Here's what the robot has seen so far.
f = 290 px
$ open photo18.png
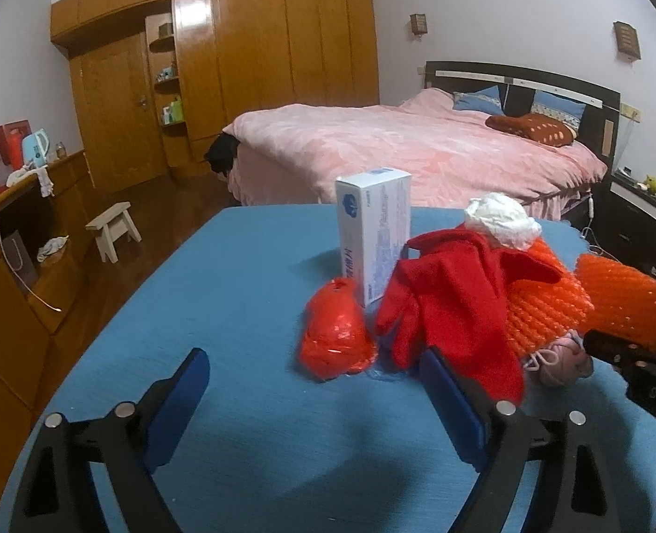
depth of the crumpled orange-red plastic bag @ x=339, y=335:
16.9 centimetres
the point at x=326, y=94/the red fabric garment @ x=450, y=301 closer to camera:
the red fabric garment @ x=450, y=301
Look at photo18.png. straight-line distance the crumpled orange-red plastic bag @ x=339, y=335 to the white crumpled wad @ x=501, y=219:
13.7 centimetres
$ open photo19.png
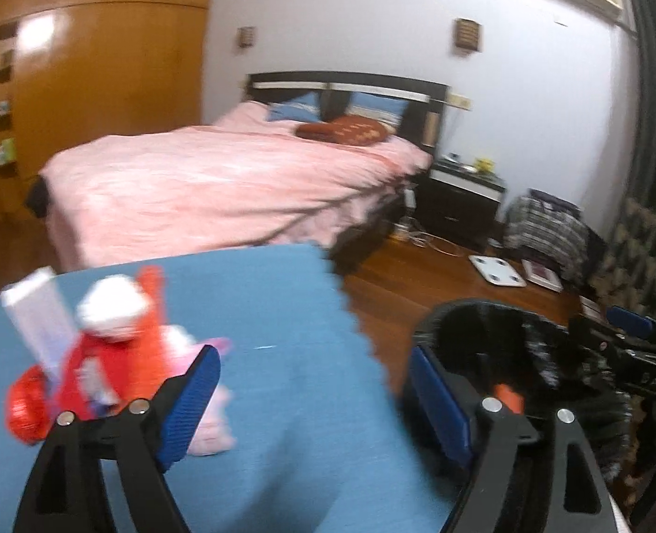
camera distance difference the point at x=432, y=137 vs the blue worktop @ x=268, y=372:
157.2 centimetres
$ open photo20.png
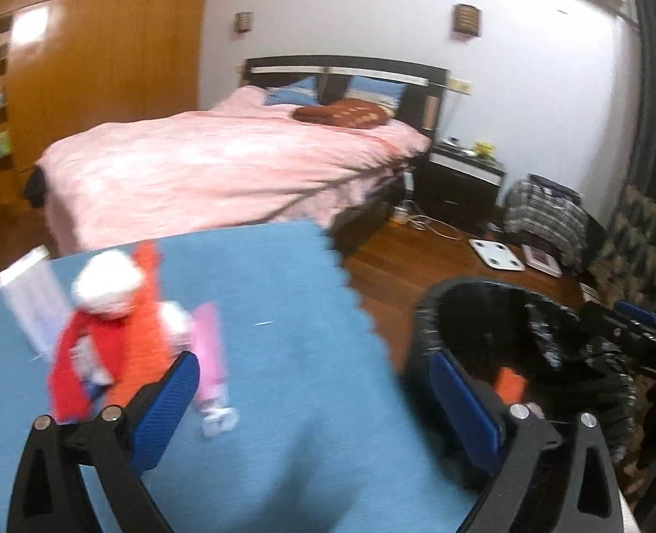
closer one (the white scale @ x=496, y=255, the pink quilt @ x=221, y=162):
the pink quilt
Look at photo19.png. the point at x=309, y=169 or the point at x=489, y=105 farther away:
the point at x=489, y=105
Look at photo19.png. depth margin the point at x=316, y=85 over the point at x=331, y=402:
185.5 centimetres
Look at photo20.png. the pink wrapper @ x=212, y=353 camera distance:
20.6 centimetres
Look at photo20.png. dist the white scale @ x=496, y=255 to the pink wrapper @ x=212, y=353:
169.3 centimetres
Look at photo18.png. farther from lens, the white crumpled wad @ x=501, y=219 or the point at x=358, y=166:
the point at x=358, y=166
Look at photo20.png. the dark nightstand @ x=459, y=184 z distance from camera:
160.3 centimetres
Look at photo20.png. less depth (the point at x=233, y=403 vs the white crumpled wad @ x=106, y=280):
the white crumpled wad @ x=106, y=280
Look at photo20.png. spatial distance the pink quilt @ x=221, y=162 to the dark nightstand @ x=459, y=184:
146.3 centimetres
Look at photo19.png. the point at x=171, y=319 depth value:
29.3 centimetres
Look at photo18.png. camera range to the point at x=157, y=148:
266.3 centimetres
